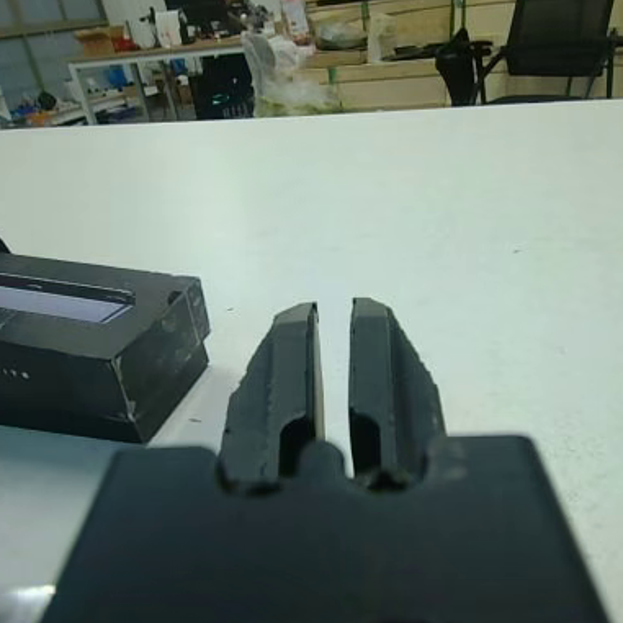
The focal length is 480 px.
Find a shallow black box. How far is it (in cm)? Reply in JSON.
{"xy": [48, 345], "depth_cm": 15.1}
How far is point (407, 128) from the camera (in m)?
0.53
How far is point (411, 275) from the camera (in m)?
0.25
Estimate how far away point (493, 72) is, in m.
2.27
